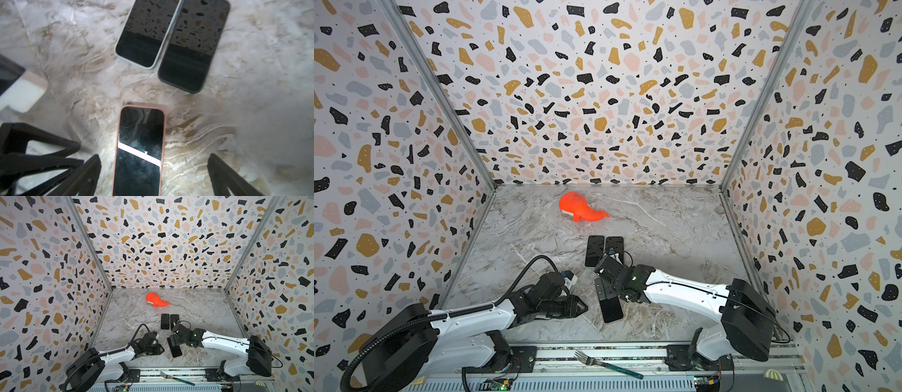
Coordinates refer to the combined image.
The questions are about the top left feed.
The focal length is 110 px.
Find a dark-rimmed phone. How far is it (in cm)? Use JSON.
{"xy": [191, 45], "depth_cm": 17.3}
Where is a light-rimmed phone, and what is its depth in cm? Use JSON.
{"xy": [141, 32], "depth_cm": 18.1}
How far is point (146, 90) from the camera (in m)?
0.184
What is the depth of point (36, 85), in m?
0.103
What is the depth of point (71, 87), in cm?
19.3
